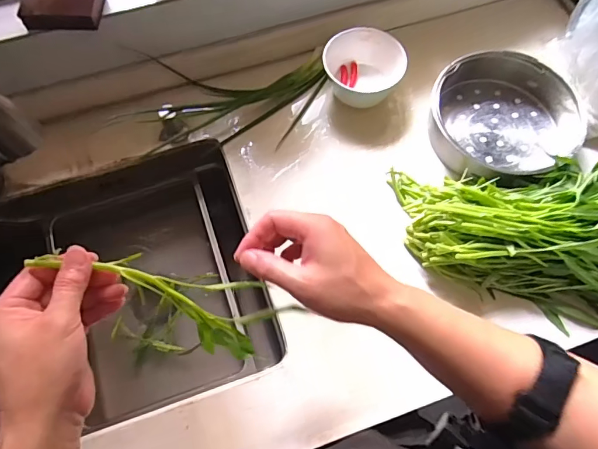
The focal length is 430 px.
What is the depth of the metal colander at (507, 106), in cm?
65.1
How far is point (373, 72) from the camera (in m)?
0.655
